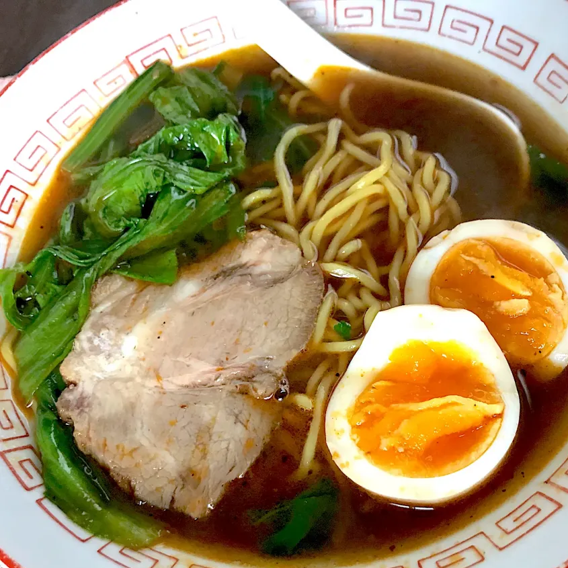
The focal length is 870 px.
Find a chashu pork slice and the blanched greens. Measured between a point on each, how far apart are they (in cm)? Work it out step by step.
Chashu pork slice: at (190, 370), depth ≈ 25.9 cm
Blanched greens: at (84, 480), depth ≈ 24.3 cm
Offset in the image plane ≈ 4.1 cm
Depth offset = 25.9 - 24.3 = 1.6 cm
Distance = sqrt(offset in the image plane^2 + depth offset^2) = sqrt(4.1^2 + 1.6^2) = 4.4 cm
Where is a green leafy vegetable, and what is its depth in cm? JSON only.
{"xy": [76, 294], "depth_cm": 25.8}
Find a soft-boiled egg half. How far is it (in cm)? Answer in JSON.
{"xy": [422, 407], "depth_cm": 22.8}
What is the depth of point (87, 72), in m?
0.278
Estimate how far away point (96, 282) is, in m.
0.261
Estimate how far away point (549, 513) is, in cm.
22.0
